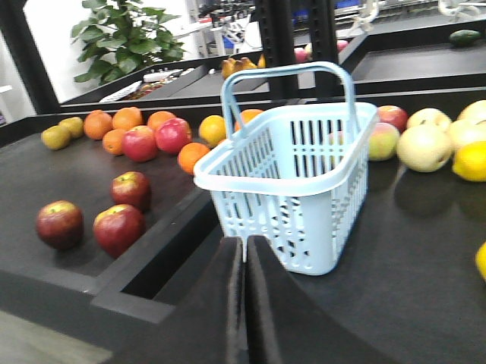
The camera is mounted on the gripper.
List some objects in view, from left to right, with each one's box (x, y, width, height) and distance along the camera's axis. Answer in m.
1. red apple: [36, 200, 48, 50], 0.633 m
2. yellow lemon: [41, 125, 30, 25], 1.243 m
3. yellow lemon: [58, 117, 26, 22], 1.318 m
4. green leafy plant: [71, 0, 113, 85], 2.879 m
5. orange fruit: [84, 110, 28, 30], 1.238 m
6. red apple: [93, 204, 53, 55], 0.572 m
7. orange fruit: [103, 129, 23, 26], 1.058 m
8. red apple: [110, 171, 42, 41], 0.700 m
9. orange fruit: [112, 106, 32, 24], 1.185 m
10. red apple: [122, 125, 36, 37], 0.959 m
11. orange fruit: [147, 111, 29, 20], 1.069 m
12. red apple: [155, 118, 37, 37], 0.948 m
13. orange fruit: [178, 142, 32, 33], 0.814 m
14. white plastic basket: [194, 61, 183, 214], 0.703 m
15. yellow lemon: [198, 115, 28, 33], 0.942 m
16. red apple: [377, 105, 32, 28], 0.774 m
17. yellow lemon: [453, 141, 33, 41], 0.587 m
18. yellow lemon: [475, 242, 11, 38], 0.421 m

